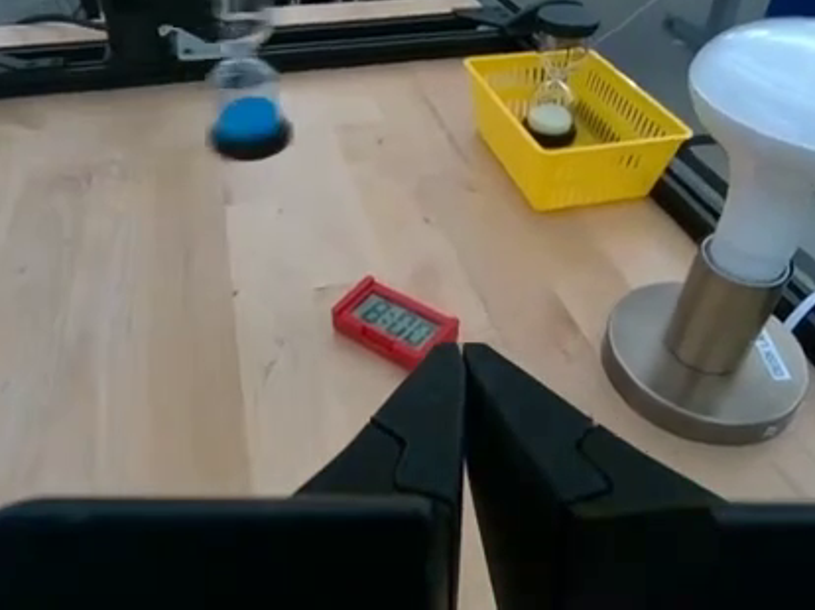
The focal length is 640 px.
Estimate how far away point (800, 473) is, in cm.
29.3
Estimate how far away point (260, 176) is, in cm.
47.4
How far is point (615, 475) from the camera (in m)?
0.062
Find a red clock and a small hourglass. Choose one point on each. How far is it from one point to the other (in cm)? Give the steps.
Red clock: at (386, 321), depth ≈ 34.6 cm
Small hourglass: at (565, 26), depth ≈ 45.4 cm
Difference in the image plane ≈ 23.6 cm
Depth difference = 45.4 - 34.6 = 10.8 cm
Distance = √(difference in the image plane² + depth difference²) = √(23.6² + 10.8²) = 26.0 cm
